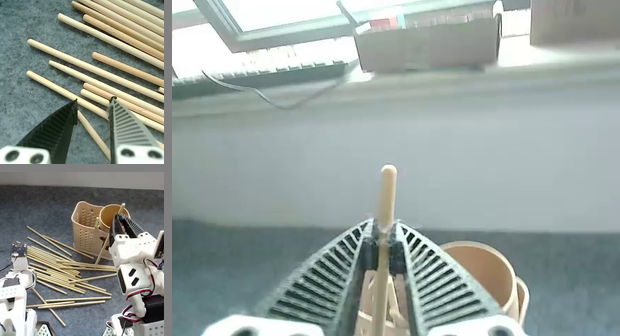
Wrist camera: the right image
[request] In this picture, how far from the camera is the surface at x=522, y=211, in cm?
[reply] ~50.8 cm.
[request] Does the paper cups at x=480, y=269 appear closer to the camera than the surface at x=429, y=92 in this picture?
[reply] Yes.
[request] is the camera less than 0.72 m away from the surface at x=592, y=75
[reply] Yes.
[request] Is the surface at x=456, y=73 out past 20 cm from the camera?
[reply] Yes.
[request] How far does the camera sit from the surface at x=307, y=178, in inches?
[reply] ~22.7 in.
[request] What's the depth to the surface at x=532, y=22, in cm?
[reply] ~41.3 cm.
